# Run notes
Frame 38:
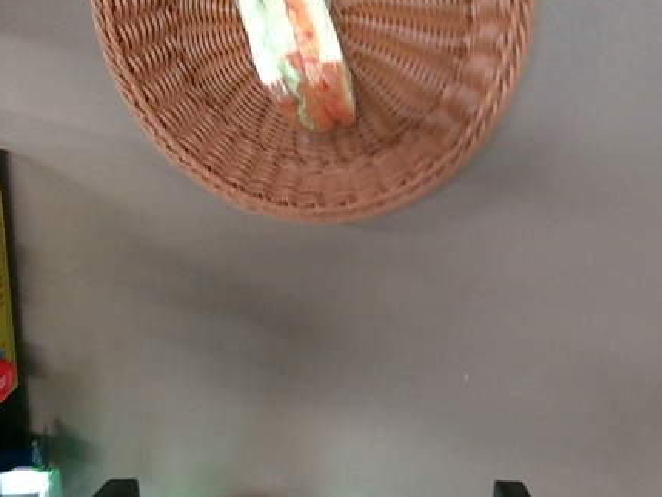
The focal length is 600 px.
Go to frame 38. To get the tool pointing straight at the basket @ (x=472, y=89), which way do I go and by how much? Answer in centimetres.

9 centimeters to the right, then 15 centimeters up.

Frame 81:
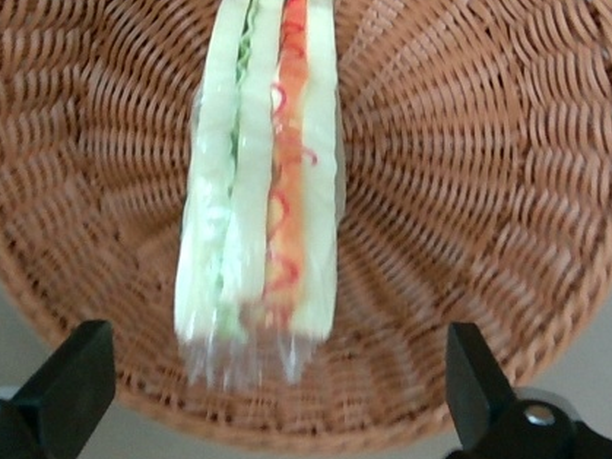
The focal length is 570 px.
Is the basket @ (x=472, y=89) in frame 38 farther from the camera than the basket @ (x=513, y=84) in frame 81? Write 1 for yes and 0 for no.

1

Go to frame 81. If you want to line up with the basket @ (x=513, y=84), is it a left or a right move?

Right.

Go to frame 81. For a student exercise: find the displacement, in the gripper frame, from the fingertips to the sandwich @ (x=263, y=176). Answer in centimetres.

1 centimeter to the left, then 4 centimeters up, then 3 centimeters forward.

